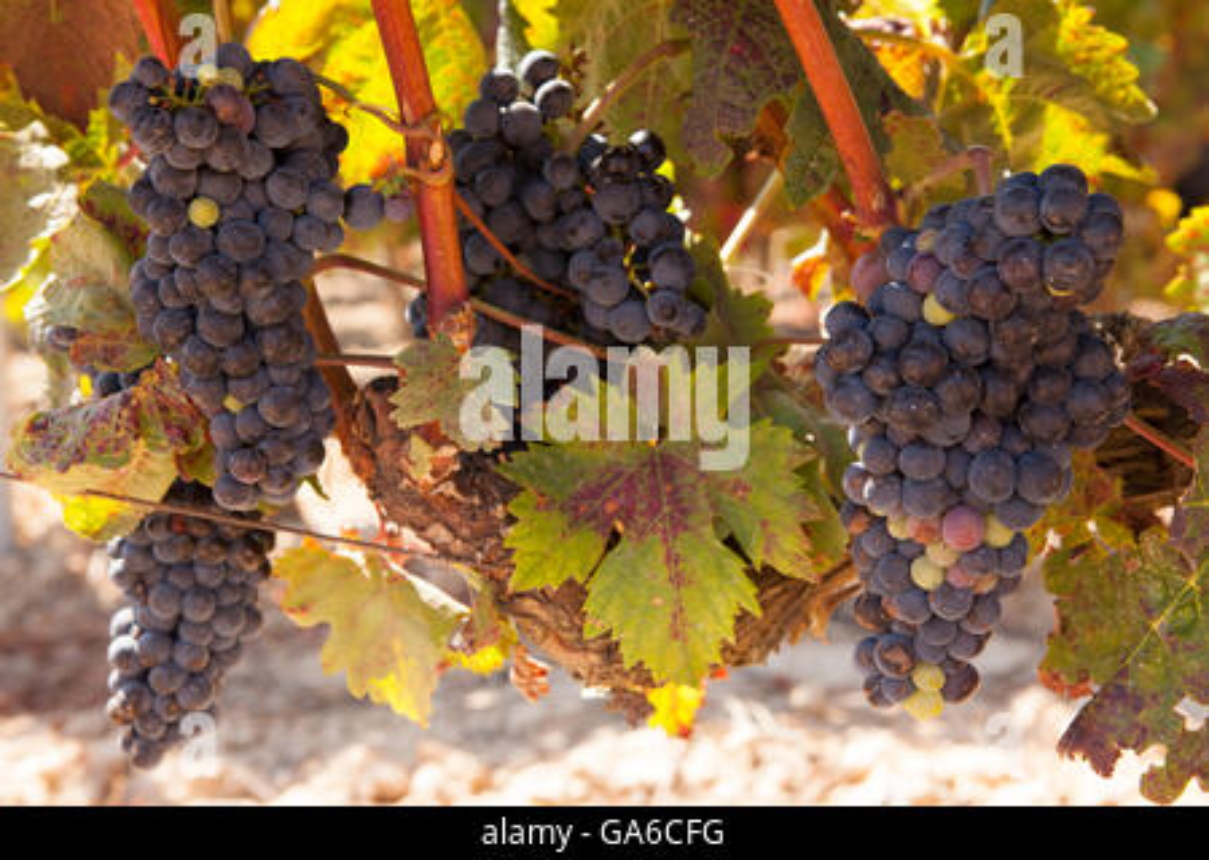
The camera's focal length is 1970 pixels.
Measured from the camera, the surface at 979,509 is 0.633 m away.
The ripe dark grape located at 965,415 lies at roughly 0.622 m from the camera.
From the viewpoint of this photo, the vine stem located at 420,283 is 0.711 m away.
Looking through the camera, the vine leaf located at 659,538 is about 0.687 m away.
The yellow leaf located at 372,624 and the vine leaf located at 659,538 sit about 0.168 m from each other.
The yellow leaf located at 372,624 is at a depth of 0.803 m.
The surface at 490,463 is at a depth of 0.732 m.
